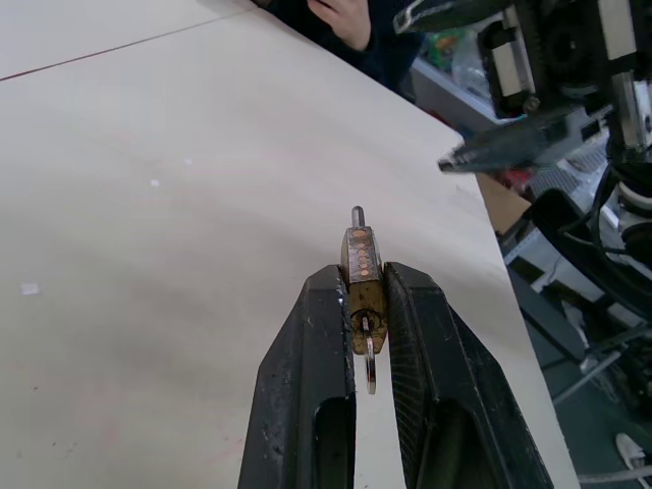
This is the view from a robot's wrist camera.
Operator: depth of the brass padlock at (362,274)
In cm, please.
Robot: approx. 9.4 centimeters
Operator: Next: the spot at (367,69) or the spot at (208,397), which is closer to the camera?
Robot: the spot at (208,397)
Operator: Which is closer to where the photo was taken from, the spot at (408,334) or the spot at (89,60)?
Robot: the spot at (408,334)
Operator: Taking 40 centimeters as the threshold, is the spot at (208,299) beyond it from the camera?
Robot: no
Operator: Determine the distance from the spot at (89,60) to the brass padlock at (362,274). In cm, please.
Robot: approx. 29.2 centimeters
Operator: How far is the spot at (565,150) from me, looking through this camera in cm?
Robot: approx. 14.8 centimeters
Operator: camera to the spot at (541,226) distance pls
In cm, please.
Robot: approx. 98.2 centimeters
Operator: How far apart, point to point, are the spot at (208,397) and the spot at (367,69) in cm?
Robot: approx. 66.3 centimeters
